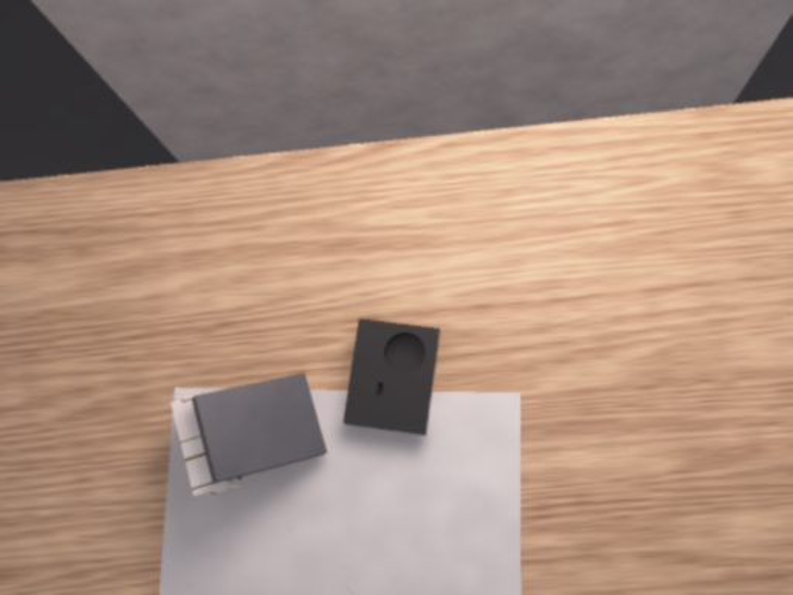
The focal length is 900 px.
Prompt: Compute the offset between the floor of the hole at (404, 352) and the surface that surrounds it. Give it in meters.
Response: 0.013

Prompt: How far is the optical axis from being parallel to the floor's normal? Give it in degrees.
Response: 13

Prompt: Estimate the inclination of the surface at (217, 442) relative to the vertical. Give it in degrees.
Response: 58

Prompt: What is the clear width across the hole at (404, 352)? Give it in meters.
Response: 0.035

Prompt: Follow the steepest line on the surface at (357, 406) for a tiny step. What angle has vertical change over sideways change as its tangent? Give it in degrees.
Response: 0

